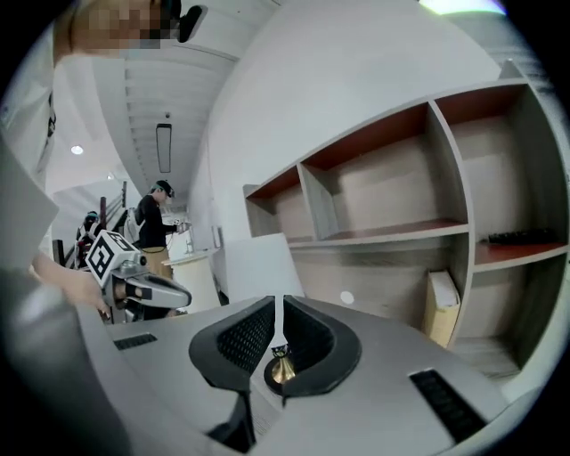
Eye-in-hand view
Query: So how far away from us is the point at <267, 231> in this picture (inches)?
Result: 24.0 in
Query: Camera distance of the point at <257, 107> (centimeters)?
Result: 61.4 cm
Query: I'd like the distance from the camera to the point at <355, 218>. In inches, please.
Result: 14.5 in
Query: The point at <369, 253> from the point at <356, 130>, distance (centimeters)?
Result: 31.4 cm
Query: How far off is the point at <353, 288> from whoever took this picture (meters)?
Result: 0.392 m
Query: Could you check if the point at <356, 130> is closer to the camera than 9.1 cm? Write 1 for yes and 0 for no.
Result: 0
